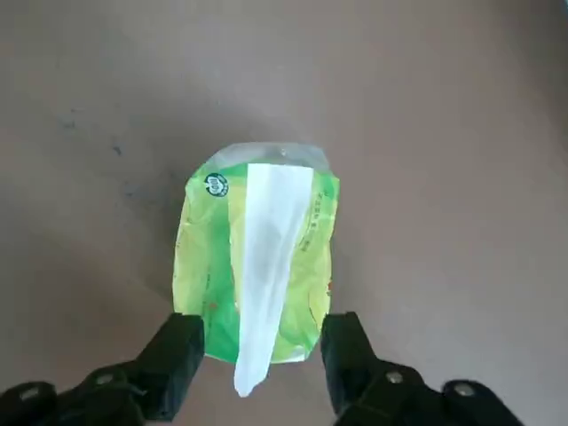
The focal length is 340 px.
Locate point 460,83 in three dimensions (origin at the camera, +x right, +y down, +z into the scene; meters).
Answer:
(0.128, -0.098, 0.252)

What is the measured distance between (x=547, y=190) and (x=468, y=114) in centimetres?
9.9

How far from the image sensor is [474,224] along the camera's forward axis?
28.1 cm

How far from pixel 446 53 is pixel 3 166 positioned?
0.315 metres

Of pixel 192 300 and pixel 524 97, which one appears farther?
pixel 524 97

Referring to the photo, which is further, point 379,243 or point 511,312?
point 511,312

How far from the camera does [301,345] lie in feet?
0.788

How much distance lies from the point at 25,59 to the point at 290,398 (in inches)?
12.49

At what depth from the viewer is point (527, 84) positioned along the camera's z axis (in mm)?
259

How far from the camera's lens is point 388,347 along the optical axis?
0.981ft

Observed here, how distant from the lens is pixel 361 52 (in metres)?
0.238

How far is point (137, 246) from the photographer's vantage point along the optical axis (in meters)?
0.249

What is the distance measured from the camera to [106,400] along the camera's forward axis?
0.084 meters

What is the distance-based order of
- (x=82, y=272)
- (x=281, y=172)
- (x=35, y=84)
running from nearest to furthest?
1. (x=281, y=172)
2. (x=35, y=84)
3. (x=82, y=272)

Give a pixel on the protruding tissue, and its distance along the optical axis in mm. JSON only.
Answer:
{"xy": [271, 267], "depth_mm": 195}

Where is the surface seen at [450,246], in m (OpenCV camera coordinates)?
(0.135, 0.025, 0.283)

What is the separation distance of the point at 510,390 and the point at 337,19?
36.7 cm

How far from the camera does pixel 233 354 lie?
0.219 metres
